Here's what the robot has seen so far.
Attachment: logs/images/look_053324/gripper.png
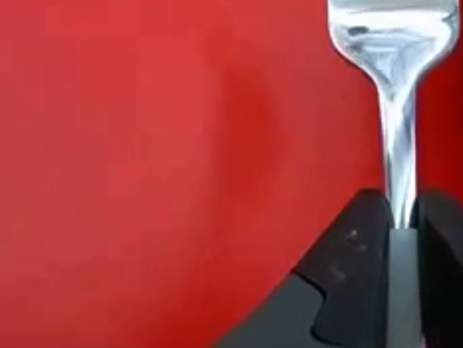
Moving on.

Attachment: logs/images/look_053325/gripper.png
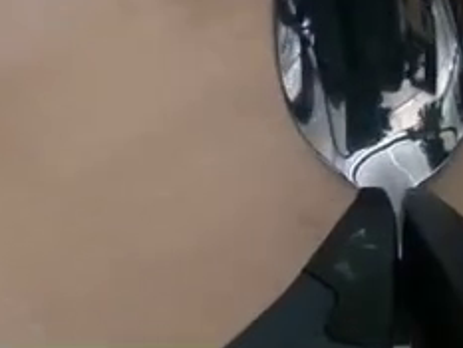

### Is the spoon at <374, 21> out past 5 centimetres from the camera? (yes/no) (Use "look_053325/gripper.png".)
yes

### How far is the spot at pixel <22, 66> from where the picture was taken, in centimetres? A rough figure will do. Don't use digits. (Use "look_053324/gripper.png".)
thirteen centimetres

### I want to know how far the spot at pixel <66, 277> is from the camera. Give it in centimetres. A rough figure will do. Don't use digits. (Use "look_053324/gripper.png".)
thirteen centimetres

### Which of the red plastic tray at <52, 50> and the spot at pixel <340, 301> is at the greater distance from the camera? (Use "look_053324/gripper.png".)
the red plastic tray at <52, 50>

